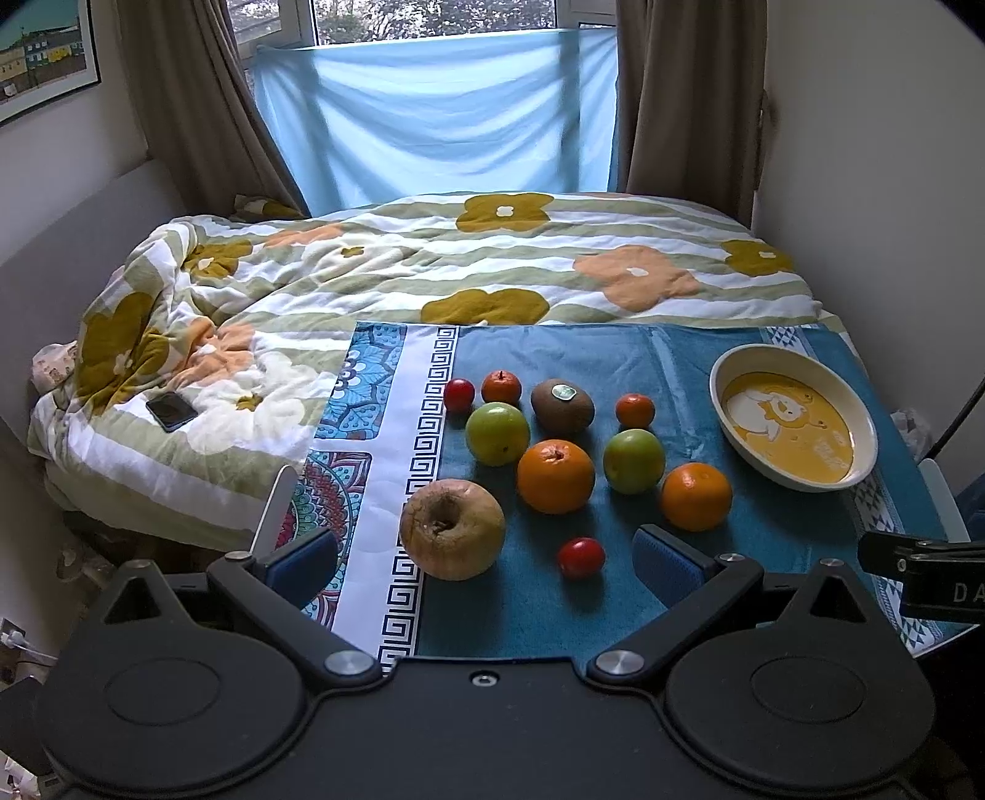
Were the wrist camera rolled upside down about its lens axis, would the small red fruit at 583,557 show up to the right or left of the phone?
1: left
2: right
Answer: 1: left
Explaining to a person looking back at the camera: is the kiwi on their right or left relative to the phone?
1: right
2: left
Answer: 2: left
Scanning upward from the bottom edge of the image, which of the small red fruit at 583,557 or the kiwi do you hit last?
1: the kiwi
2: the small red fruit
Answer: 1: the kiwi
Cropping away the lower part of the picture bit by bit, which of the phone or the small red fruit at 583,557 is the last to remain?
1: the phone
2: the small red fruit
Answer: 1: the phone
Which fits the blank to make this true, farther from or closer to: 'the phone is ___ the camera than the small red fruit at 583,557'?
1: farther from
2: closer to
Answer: 1: farther from
